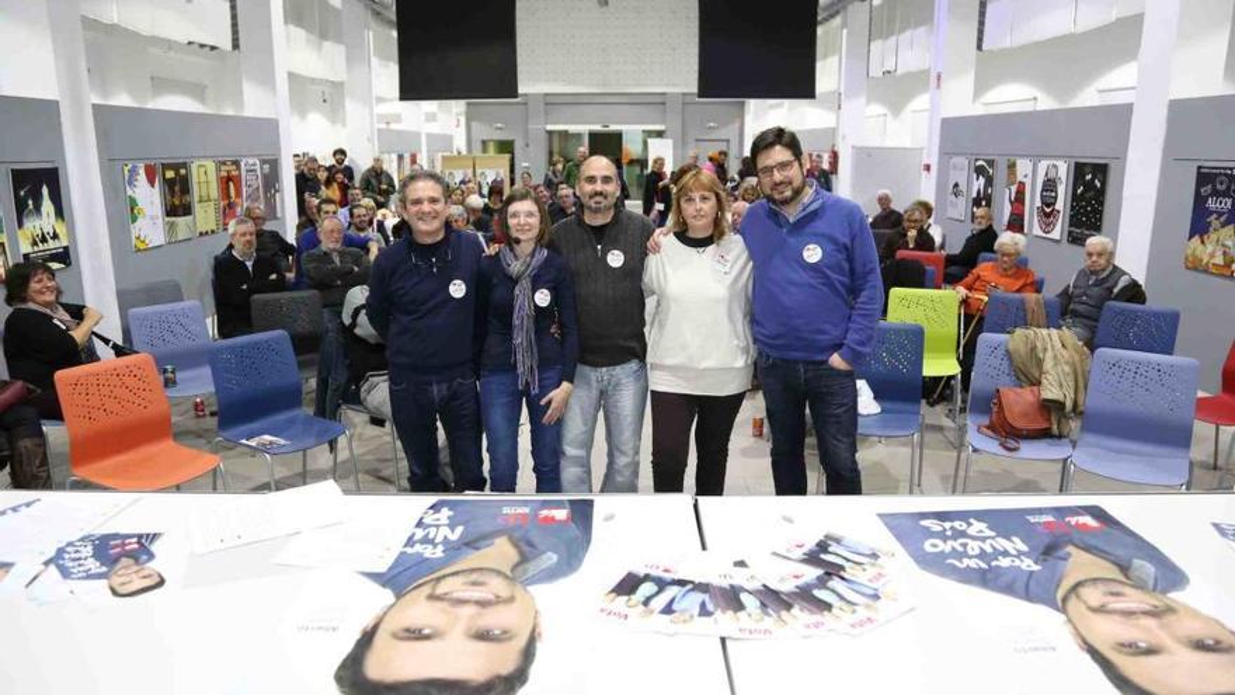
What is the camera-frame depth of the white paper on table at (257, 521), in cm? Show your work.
Opposite edges: (188, 529), (344, 494)
Real size across the view ≈ 40.6 cm
Size in pixels = √((344 − 188)² + (529 − 494)²) = 160 px
Focal length ≈ 840 px
Distance = focal length × real size / size in pixels = 840 × 40.6 / 160 = 213.2 cm
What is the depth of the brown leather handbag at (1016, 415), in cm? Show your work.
Opposite edges: (979, 426), (1052, 426)
Real size across the view ≈ 32.7 cm
Size in pixels = 1052 − 979 = 73 px
Distance = focal length × real size / size in pixels = 840 × 32.7 / 73 = 376.3 cm
